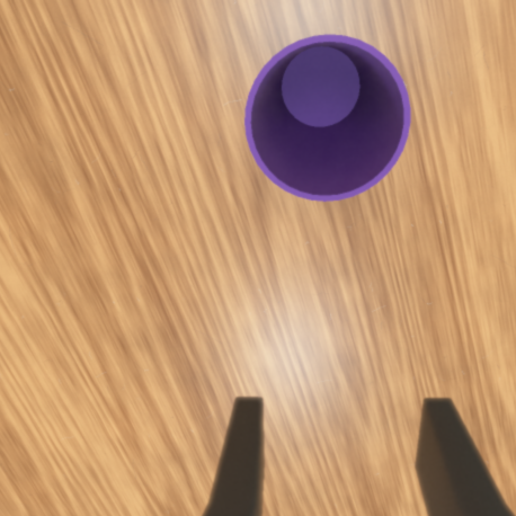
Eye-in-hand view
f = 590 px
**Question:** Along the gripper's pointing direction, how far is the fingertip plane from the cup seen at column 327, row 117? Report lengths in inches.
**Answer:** ~11.6 in

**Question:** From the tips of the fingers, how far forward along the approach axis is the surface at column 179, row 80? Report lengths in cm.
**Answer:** ~30.1 cm

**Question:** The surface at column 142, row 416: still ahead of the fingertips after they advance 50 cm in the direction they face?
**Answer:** no

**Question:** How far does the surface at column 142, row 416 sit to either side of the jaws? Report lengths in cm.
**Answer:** 12.8 cm to the left

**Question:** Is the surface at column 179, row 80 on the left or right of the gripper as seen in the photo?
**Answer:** left

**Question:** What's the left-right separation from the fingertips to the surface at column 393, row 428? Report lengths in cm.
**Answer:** 8.0 cm to the right

